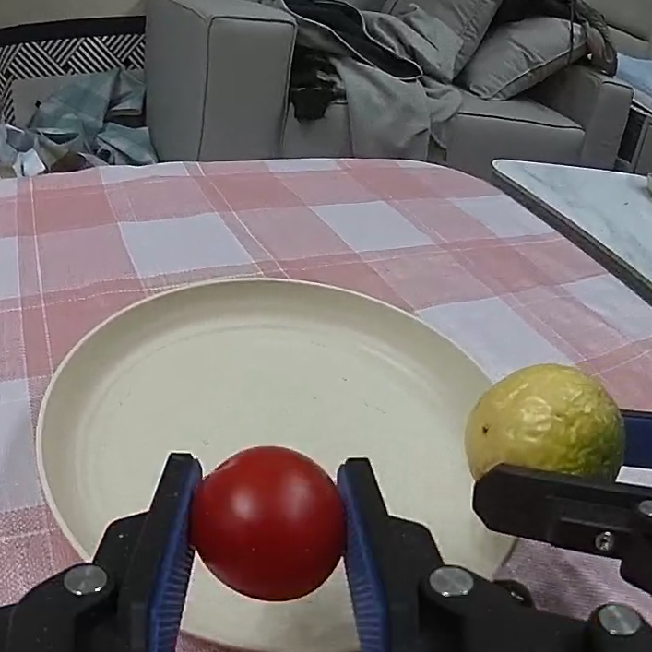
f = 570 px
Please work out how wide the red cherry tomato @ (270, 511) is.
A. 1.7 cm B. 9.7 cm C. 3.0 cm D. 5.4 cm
C
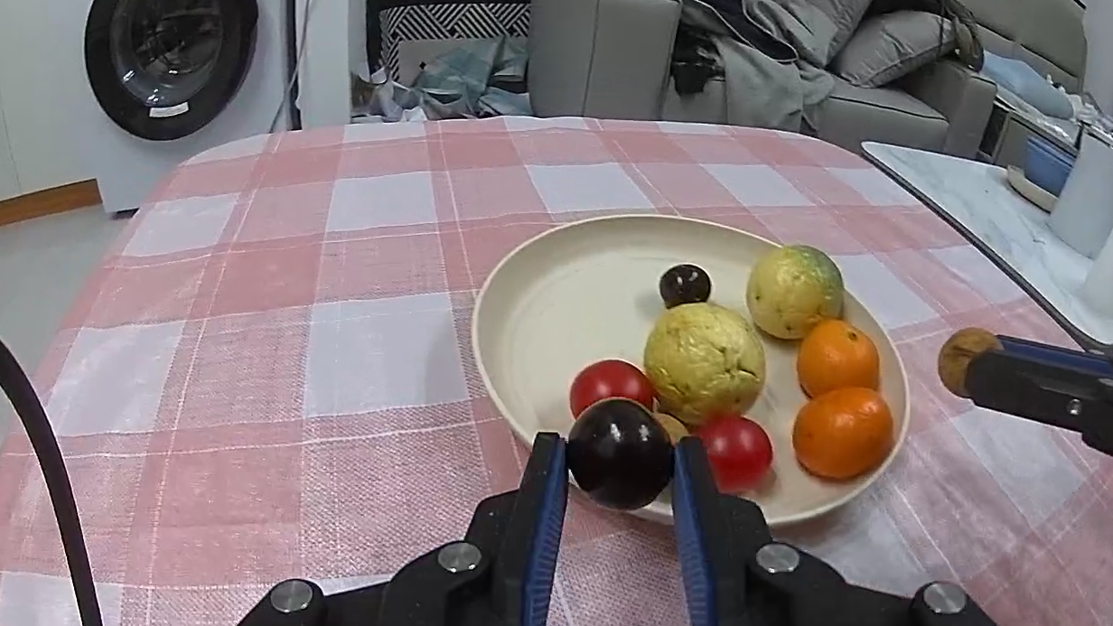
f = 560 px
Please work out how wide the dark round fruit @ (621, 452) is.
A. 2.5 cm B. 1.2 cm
A
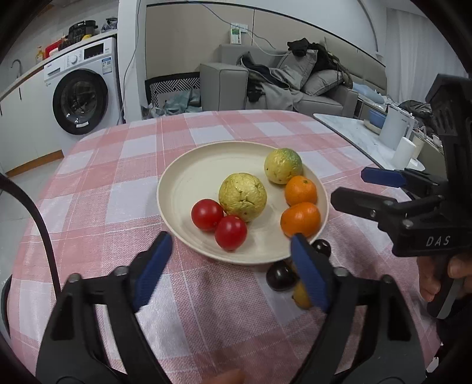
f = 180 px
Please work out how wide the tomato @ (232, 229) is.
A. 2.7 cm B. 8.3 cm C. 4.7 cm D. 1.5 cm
A
